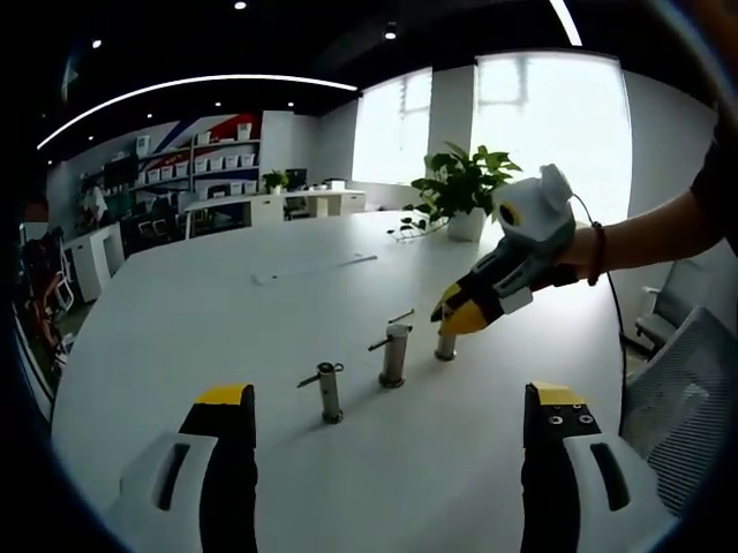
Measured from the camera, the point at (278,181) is 2.87 meters away.
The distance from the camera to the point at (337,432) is 0.17 meters.
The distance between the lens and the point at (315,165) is 5.17 meters.
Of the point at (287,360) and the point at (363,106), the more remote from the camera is the point at (363,106).
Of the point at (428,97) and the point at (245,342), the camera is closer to the point at (245,342).
